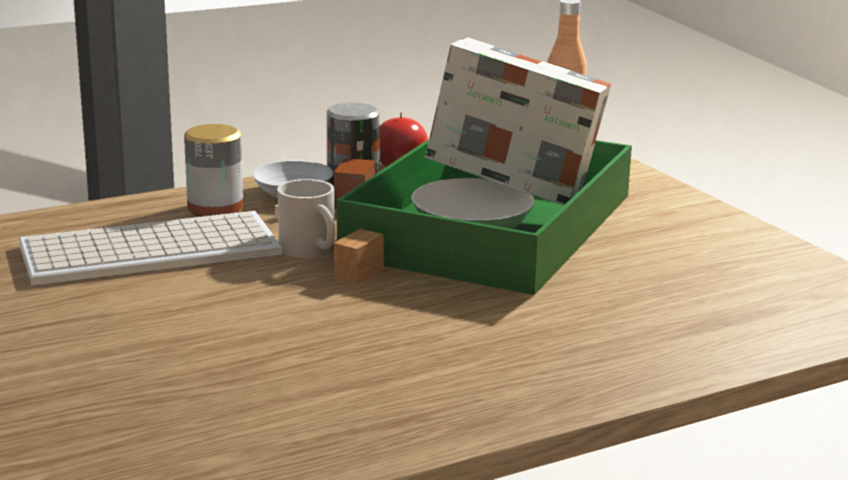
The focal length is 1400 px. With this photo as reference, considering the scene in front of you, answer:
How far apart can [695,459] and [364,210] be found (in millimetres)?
1321

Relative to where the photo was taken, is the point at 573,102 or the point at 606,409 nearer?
the point at 606,409

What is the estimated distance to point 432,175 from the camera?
1955 mm

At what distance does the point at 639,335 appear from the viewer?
1.535m

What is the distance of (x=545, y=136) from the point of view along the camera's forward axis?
1782 millimetres

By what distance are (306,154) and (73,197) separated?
2.563 ft

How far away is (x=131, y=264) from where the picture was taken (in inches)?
65.42

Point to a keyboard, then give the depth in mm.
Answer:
(146, 247), 1709 mm

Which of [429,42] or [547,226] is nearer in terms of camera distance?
[547,226]

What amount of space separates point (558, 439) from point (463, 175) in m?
0.746

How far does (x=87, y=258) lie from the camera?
1669 mm

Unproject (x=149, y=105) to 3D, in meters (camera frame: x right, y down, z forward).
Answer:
(-0.762, -0.373, 3.881)

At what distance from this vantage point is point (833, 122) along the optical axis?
194.54 inches

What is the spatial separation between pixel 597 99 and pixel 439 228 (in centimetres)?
27.0

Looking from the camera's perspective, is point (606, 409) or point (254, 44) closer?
point (606, 409)

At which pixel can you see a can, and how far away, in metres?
(213,170), 1.815 metres

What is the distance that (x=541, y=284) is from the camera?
5.408 feet

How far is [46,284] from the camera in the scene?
64.31 inches

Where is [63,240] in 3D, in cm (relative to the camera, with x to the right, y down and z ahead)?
(-44.3, 0.1, 171.7)
